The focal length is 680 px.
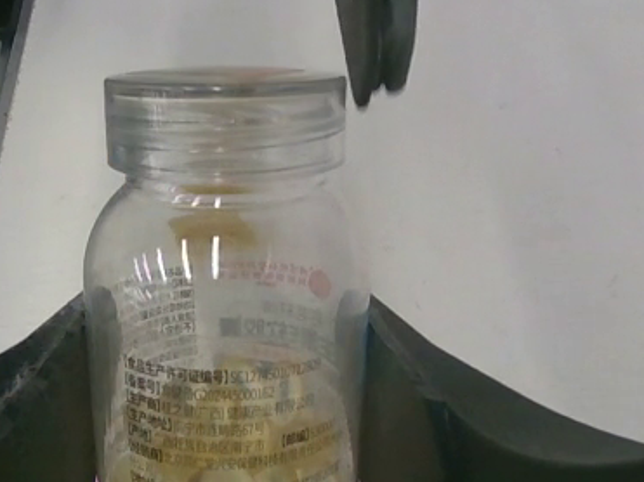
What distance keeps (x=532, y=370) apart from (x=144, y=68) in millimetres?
290

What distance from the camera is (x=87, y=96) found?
41.7cm

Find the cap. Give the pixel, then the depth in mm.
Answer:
(226, 110), 96 mm

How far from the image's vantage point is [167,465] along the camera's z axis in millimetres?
107

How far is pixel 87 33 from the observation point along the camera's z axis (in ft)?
1.462

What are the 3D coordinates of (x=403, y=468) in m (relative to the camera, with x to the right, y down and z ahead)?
(0.012, 0.034, 0.102)

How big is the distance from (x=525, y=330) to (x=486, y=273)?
34 millimetres

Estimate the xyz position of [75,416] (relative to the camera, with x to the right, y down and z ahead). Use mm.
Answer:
(-40, 29, 107)

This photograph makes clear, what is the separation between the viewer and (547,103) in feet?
1.368

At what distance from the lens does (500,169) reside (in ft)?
1.286

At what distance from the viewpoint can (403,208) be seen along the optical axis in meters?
0.377

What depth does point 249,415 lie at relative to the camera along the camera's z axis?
107mm

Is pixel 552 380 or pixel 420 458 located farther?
pixel 552 380

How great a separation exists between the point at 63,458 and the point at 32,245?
28.9cm

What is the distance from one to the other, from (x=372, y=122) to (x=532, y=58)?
11.3cm

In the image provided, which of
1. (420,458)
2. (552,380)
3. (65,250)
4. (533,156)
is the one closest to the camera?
(420,458)

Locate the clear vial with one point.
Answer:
(221, 380)

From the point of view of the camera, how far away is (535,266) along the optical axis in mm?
361

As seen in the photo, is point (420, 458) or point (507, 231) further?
point (507, 231)
